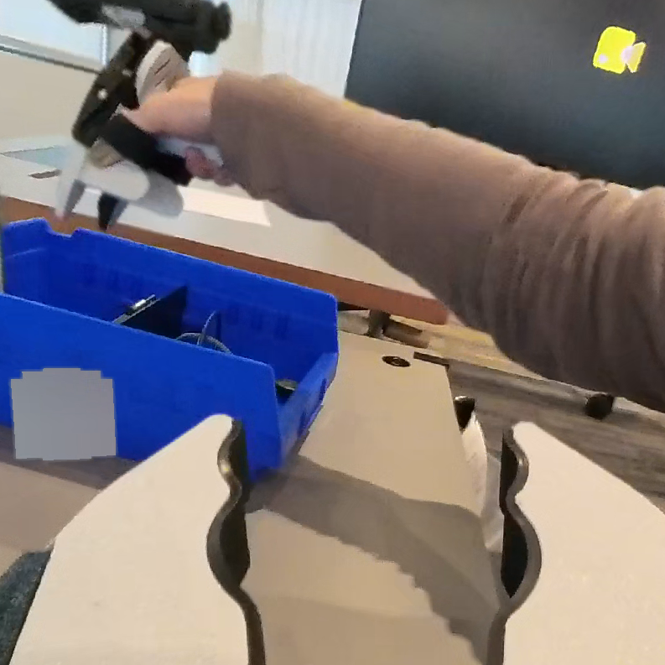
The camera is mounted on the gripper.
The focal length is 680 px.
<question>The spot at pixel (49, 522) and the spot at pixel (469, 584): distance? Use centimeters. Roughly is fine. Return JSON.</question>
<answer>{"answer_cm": 27}</answer>
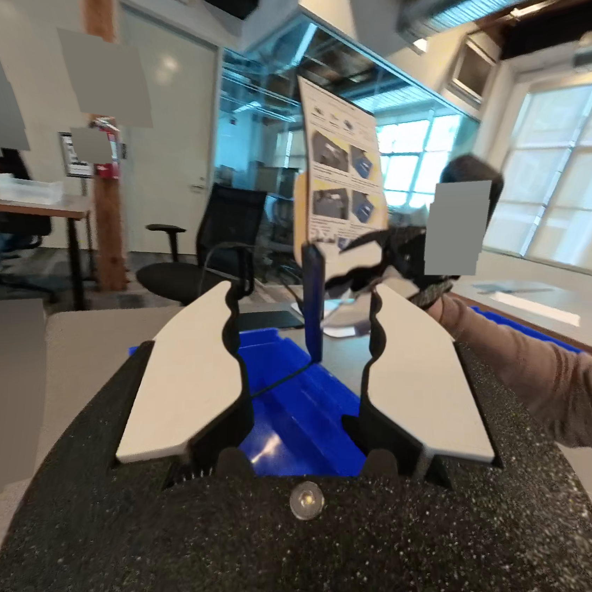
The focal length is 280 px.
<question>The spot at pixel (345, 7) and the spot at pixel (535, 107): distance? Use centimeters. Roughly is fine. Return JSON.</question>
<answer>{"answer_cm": 293}</answer>
